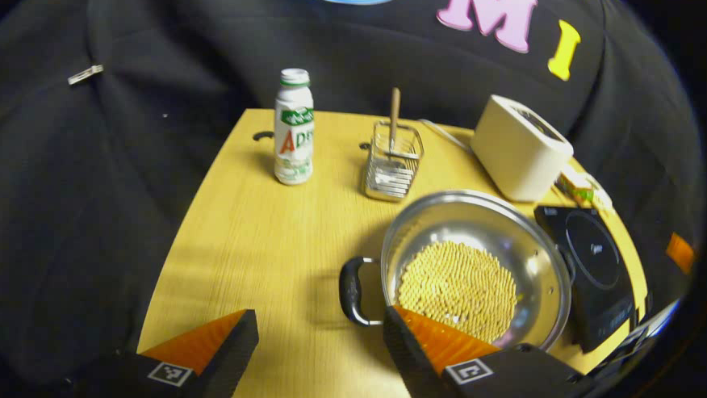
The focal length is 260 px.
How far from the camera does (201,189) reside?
0.352 metres

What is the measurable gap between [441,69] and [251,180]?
0.586 metres

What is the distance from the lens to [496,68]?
23.50 inches

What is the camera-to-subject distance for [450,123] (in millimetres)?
734

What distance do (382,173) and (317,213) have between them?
0.398 ft

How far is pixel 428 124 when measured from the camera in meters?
0.674

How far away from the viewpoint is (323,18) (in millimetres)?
462

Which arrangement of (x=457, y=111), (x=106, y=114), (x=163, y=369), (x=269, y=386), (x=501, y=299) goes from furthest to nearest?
(x=457, y=111)
(x=106, y=114)
(x=501, y=299)
(x=269, y=386)
(x=163, y=369)

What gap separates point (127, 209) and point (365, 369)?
2.344ft

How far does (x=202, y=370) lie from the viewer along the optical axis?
2.61 inches

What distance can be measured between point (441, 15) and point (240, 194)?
0.685 m

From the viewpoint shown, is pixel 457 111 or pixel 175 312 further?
pixel 457 111

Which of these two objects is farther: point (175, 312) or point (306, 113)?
point (306, 113)

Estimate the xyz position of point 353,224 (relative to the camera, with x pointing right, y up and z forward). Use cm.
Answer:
(0.0, -4.2, 36.5)

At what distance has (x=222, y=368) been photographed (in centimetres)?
7.4

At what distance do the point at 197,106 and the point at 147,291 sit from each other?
0.636 metres

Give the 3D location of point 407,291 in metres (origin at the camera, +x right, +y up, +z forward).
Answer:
(0.068, -0.126, 0.291)

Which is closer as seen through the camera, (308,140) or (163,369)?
(163,369)

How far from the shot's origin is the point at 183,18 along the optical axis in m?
0.354

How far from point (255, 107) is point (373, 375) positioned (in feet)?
2.244

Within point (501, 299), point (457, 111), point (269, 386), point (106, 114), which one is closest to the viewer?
point (269, 386)

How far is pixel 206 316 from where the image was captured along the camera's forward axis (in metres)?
0.220

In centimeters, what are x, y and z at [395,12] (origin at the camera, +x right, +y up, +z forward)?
(12.3, 50.9, 46.7)
